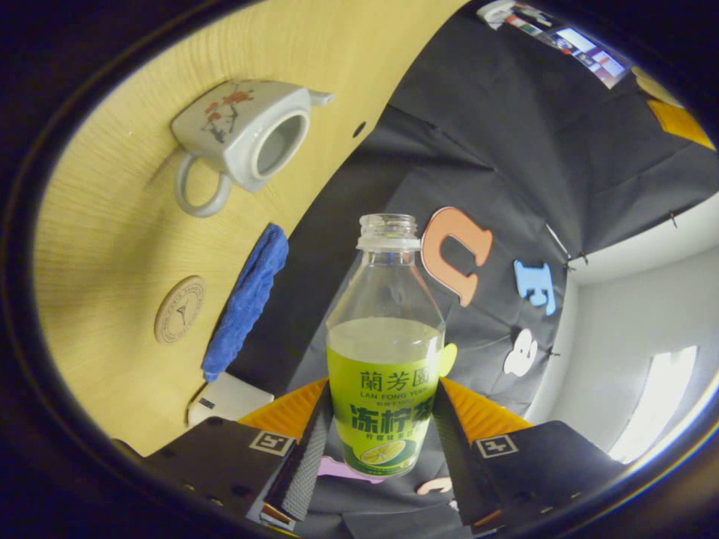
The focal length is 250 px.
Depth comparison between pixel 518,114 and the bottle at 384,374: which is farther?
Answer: Pixel 518,114
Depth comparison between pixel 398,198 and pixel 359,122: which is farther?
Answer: Pixel 398,198
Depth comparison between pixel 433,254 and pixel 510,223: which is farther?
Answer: Pixel 510,223
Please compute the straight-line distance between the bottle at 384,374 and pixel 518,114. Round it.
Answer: 104 centimetres
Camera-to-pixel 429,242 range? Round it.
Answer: 78 centimetres
